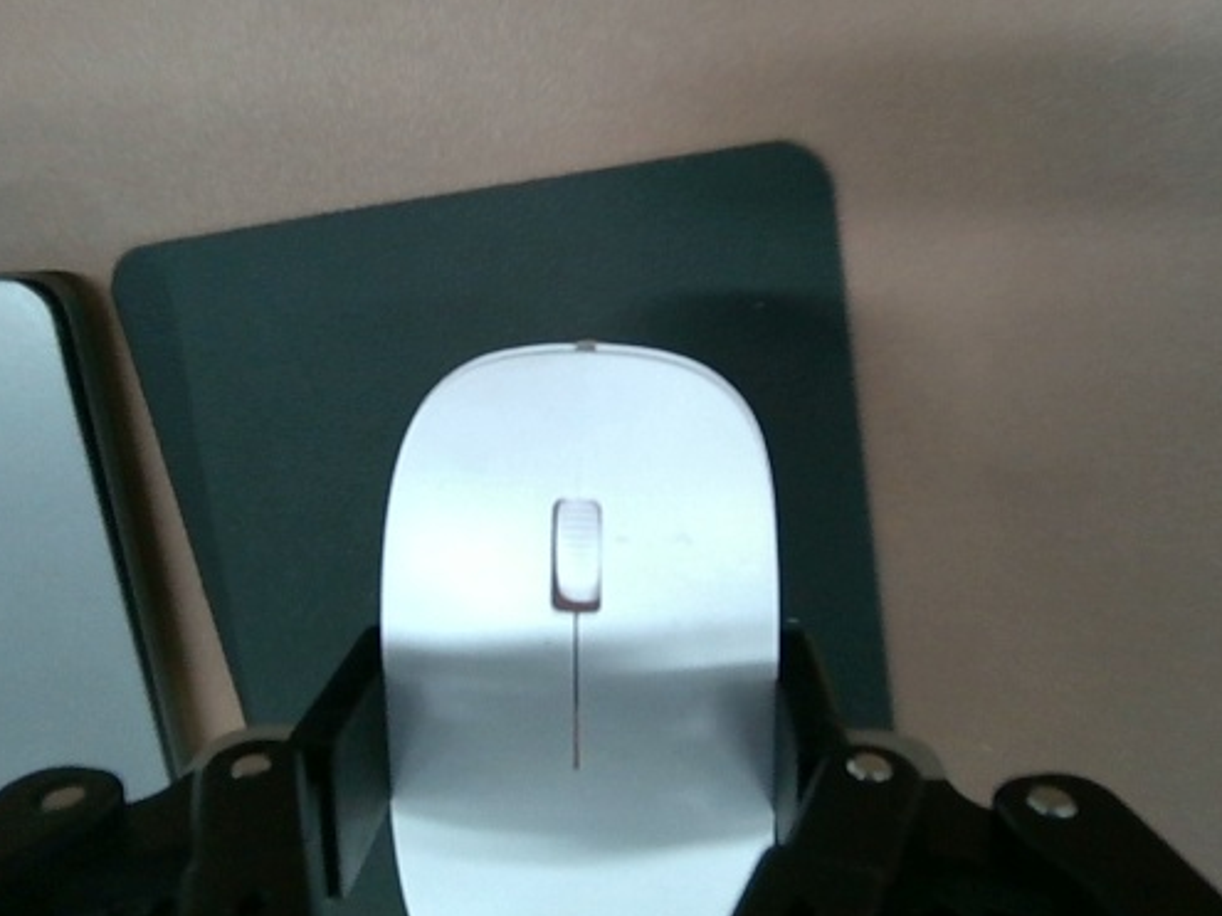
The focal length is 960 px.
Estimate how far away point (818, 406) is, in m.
0.207
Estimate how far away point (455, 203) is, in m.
0.205
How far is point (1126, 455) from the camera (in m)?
0.204
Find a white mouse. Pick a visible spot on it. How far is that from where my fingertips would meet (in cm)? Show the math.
Where the fingertips would meet: at (584, 708), depth ≈ 16.4 cm
White mouse: at (578, 583), depth ≈ 13.1 cm
Ahead = object depth - fingertip depth = 13.1 - 16.4 = -3.3 cm
Right of the fingertips ≈ 0.1 cm
Down from the fingertips ≈ -3.0 cm
Distance = sqrt(ahead^2 + right^2 + down^2) = sqrt((-3.3)^2 + 0.1^2 + (-3.0)^2) = 4.5 cm
